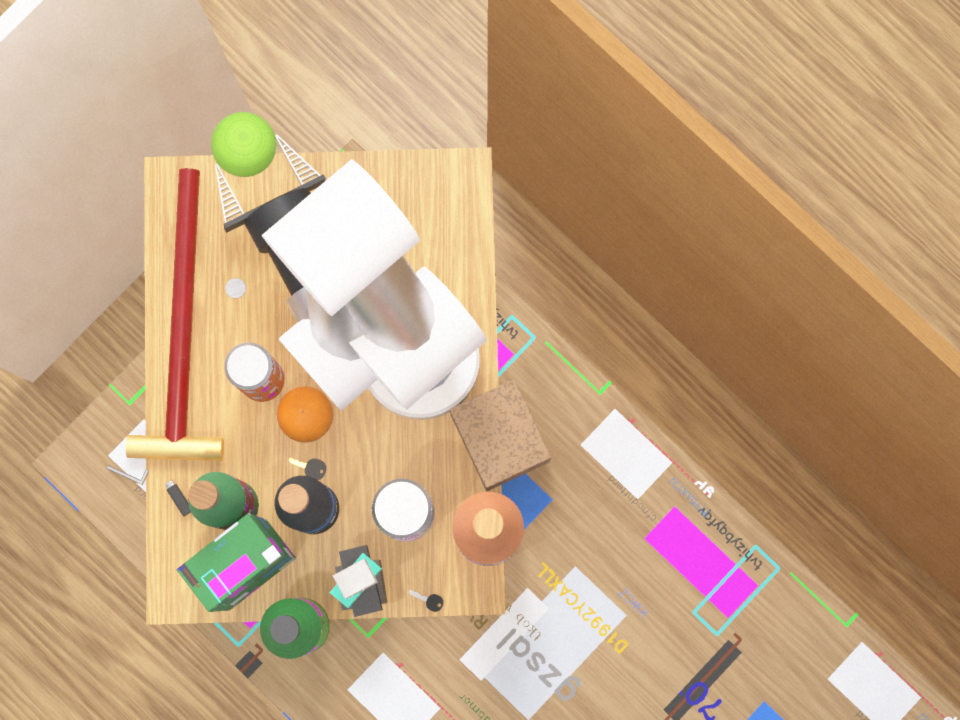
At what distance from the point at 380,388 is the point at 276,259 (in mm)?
211

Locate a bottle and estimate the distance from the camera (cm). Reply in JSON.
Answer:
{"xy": [221, 500], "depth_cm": 192.5}

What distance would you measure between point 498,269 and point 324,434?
3.315 ft

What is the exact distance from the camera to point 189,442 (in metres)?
2.104

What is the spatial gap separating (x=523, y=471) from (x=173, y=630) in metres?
1.121

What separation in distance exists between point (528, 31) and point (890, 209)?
107.7 cm

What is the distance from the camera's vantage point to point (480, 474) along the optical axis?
6.714 feet

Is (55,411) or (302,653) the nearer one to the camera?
(302,653)

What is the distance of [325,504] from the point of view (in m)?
1.972

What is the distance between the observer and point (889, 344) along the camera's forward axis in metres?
2.089

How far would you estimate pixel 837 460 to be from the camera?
282.6 cm

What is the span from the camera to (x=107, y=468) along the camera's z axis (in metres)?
2.121

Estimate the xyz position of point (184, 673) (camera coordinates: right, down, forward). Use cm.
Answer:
(-48.2, 51.2, 297.6)

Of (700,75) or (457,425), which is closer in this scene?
(457,425)

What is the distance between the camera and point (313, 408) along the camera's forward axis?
2075 millimetres

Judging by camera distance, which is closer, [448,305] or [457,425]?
[448,305]

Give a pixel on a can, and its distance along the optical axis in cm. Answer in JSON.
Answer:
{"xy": [403, 510], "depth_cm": 199.6}

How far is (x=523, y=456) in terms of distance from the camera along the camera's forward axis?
204.9cm

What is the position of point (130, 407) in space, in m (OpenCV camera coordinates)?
(-0.409, 0.056, 2.136)
